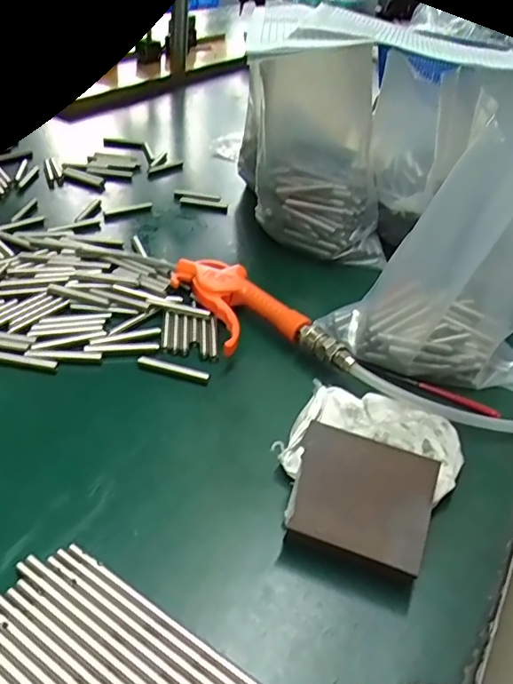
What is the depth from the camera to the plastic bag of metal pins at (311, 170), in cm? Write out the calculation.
Edges: (307, 49), (320, 259)
True size parallel to the image plane ≈ 20.0 cm
Size in pixels = √((320 - 307)² + (259 - 49)²) = 210 px
Focal length ≈ 540 px
Depth = focal length · true size / size in pixels = 540 · 20.0 / 210 = 51.4 cm
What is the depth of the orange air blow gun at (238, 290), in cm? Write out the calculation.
Edges: (200, 260), (343, 370)
True size parallel to the image plane ≈ 15.1 cm
Size in pixels = √((343 - 200)² + (370 - 260)²) = 180 px
Depth = focal length · true size / size in pixels = 540 · 15.1 / 180 = 45.3 cm
